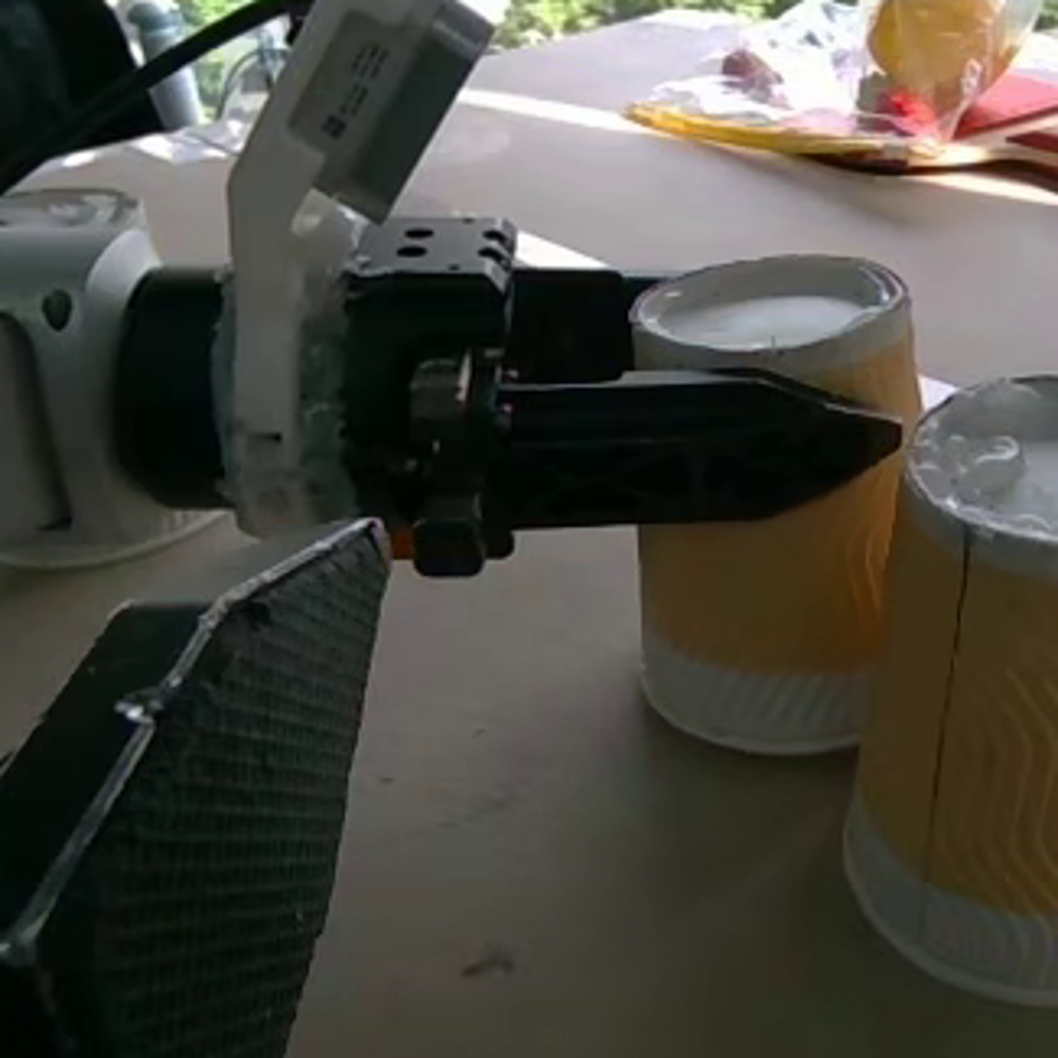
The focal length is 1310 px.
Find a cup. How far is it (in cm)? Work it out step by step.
Position in the image: (1046, 747)
Edge pixels: (1028, 1004), (1056, 379)
Apparent size = √((1056 − 1028)² + (1004 − 379)²) = 626 px
Real size ≈ 10.4 cm
Distance from the camera = focal length × real size ÷ apparent size = 1310 × 10.4 ÷ 626 = 21.8 cm
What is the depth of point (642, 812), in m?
0.258
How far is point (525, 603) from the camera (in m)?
0.321
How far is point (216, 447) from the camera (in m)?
0.250
